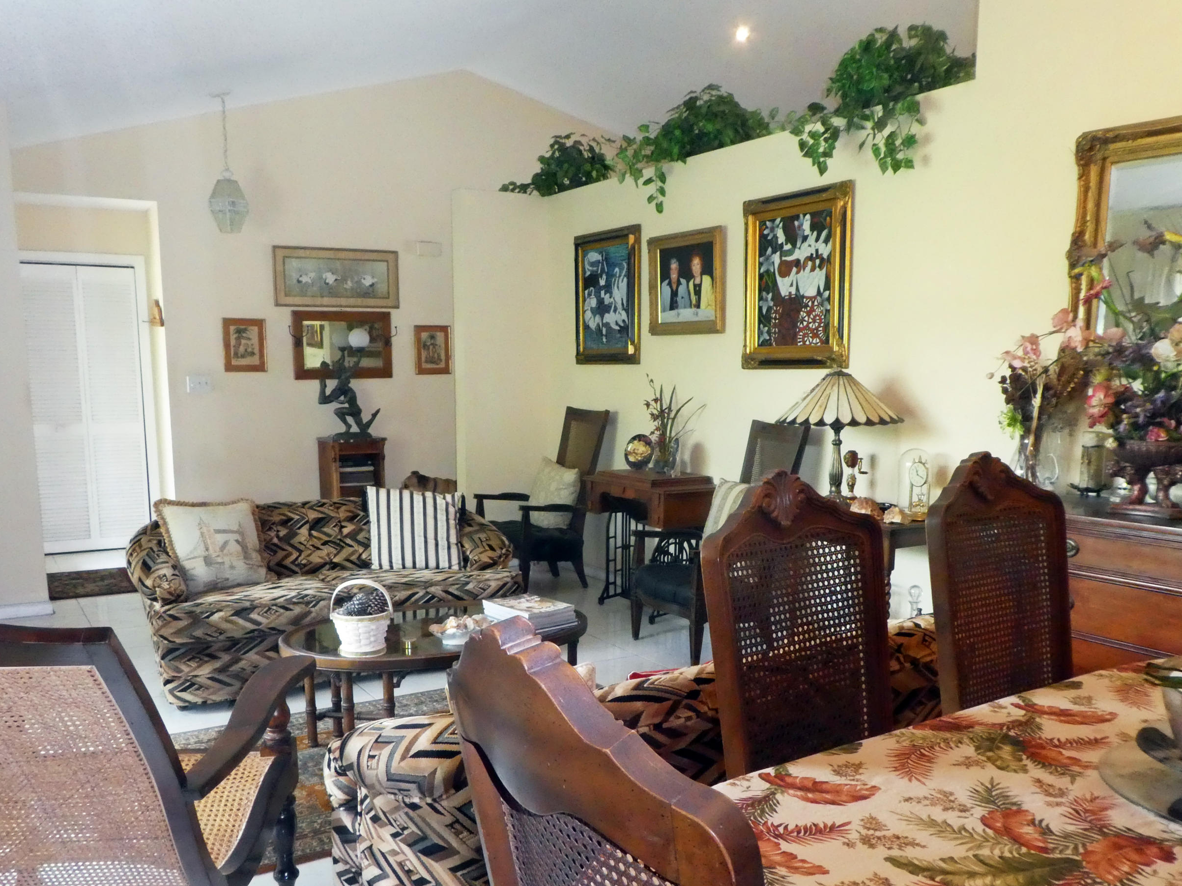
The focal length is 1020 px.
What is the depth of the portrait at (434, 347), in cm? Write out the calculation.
Endpoints: (432, 325), (432, 374)
Physical span ≈ 38.7 cm
Apparent span = 374 - 325 = 49 px
Distance = focal length * physical span / apparent span = 1020 * 38.7 / 49 = 805.6 cm
